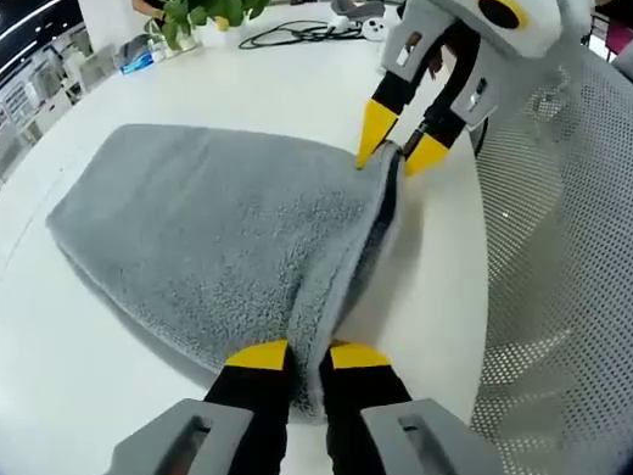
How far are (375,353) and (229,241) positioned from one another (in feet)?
0.349

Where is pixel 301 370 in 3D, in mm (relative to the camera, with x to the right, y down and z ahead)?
(-6, 56, 98)

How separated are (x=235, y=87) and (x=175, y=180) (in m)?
0.220

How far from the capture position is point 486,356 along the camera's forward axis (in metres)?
0.117

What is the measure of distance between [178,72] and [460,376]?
668 millimetres

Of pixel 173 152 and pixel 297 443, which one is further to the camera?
pixel 173 152

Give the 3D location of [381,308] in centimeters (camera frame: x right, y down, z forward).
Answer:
(3.7, 4.1, 14.1)

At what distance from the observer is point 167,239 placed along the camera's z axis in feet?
0.515

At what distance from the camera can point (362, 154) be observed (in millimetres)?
168

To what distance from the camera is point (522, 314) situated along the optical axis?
119 mm

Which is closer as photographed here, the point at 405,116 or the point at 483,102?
the point at 483,102

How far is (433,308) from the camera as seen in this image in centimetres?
13.8

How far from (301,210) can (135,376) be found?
15.9 centimetres

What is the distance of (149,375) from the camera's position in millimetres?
120

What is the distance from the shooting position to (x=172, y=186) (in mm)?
185

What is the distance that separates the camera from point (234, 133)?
215 mm

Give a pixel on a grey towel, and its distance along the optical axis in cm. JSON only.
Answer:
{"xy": [206, 232], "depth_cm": 15.8}

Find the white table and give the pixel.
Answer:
(46, 342)

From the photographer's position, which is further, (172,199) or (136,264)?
(172,199)
